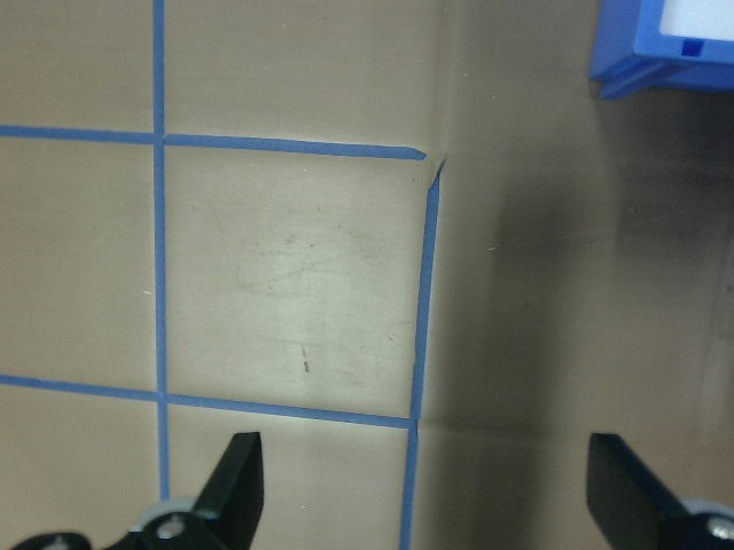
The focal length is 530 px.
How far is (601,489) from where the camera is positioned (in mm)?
132

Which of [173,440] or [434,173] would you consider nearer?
[434,173]

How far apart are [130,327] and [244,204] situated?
0.16 meters

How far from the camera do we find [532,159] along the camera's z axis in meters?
0.43

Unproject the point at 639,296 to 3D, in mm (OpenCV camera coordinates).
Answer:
(221, 17, 438)

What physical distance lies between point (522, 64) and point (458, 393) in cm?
27.9

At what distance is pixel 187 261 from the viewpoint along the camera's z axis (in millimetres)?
479

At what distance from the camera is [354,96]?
0.44 m

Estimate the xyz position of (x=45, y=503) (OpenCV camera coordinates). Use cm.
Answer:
(-33.5, 23.5, 54.3)

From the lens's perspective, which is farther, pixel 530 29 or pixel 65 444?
pixel 65 444

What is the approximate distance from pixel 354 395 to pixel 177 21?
0.36 m

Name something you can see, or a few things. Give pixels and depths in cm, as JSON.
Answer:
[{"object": "blue bin", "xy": [665, 53], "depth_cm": 28.5}]

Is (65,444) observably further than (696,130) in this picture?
Yes

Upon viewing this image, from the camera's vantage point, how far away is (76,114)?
0.47 meters

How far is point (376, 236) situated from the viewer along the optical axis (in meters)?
0.46

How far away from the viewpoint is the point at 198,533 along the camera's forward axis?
10.1cm

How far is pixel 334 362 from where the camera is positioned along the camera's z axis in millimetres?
479

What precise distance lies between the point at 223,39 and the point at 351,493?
1.376 feet
